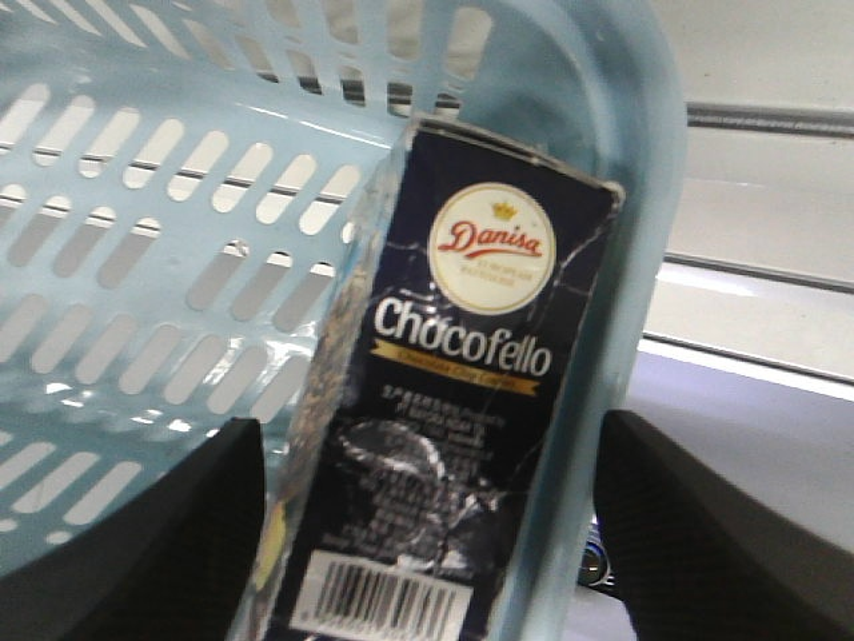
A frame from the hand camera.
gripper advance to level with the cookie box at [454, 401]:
0.005 m
